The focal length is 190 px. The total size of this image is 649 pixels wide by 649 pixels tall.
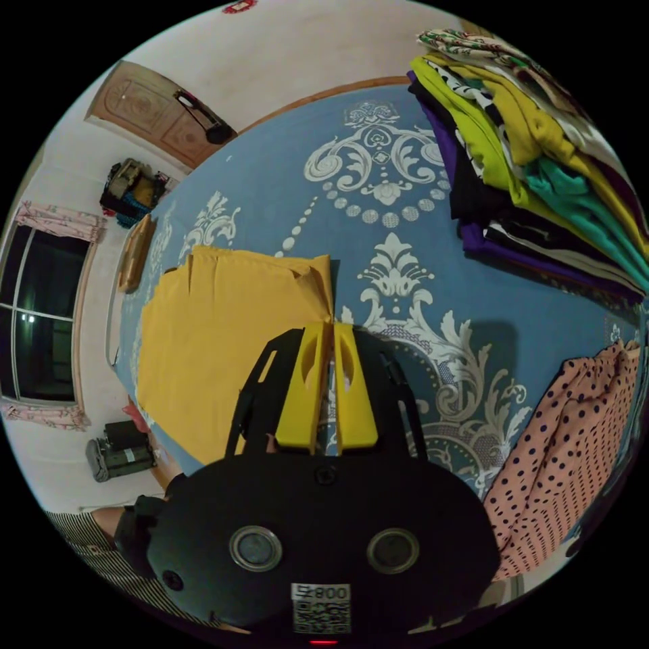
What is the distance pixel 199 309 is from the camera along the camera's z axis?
368 millimetres

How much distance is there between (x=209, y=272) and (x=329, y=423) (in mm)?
381

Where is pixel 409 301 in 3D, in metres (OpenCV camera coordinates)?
(0.100, -0.035, 0.219)

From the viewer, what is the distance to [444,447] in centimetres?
18.2

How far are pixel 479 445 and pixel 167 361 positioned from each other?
27.97 inches

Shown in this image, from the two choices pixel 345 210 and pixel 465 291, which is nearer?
pixel 465 291

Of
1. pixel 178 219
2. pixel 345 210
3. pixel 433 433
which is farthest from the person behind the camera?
pixel 178 219

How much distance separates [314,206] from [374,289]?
0.191m

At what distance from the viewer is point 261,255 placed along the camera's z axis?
0.307m

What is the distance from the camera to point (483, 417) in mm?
166

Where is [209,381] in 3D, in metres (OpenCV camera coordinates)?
(-0.245, 0.108, 0.340)

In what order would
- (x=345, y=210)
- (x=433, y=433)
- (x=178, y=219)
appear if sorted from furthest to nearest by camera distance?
(x=178, y=219) → (x=345, y=210) → (x=433, y=433)

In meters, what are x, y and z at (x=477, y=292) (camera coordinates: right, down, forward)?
(0.182, -0.045, 0.185)

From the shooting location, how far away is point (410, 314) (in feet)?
0.712

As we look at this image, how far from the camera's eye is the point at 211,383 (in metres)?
0.338

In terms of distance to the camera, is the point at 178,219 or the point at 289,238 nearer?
the point at 289,238

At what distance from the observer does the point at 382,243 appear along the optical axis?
0.239 m

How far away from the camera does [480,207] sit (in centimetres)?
12.2

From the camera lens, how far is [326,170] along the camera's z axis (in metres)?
0.291

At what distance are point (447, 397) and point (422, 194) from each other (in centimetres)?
28.2

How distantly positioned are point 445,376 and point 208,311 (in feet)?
1.419

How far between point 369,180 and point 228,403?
0.469 m

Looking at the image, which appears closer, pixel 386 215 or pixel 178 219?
pixel 386 215
